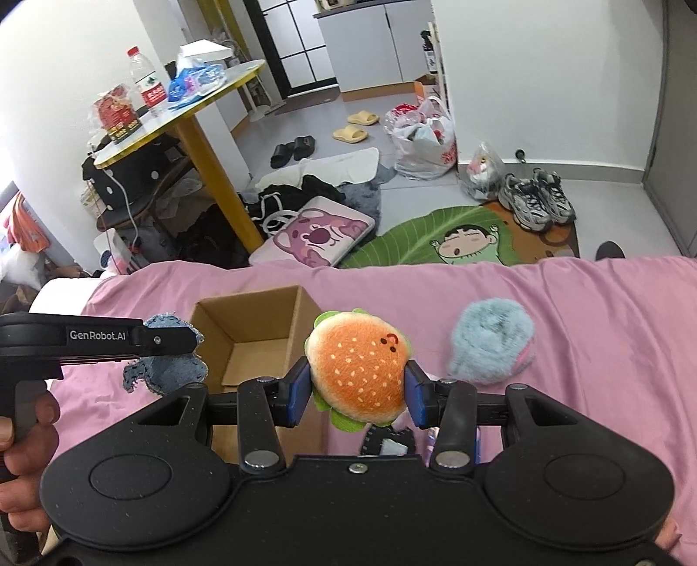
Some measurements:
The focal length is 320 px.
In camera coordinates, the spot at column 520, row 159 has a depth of 1108 mm.
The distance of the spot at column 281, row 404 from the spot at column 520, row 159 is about 1335 mm.
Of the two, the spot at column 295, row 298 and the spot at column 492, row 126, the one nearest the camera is the spot at column 295, row 298.
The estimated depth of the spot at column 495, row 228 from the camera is 1043 mm.
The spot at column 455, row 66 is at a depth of 938 mm.
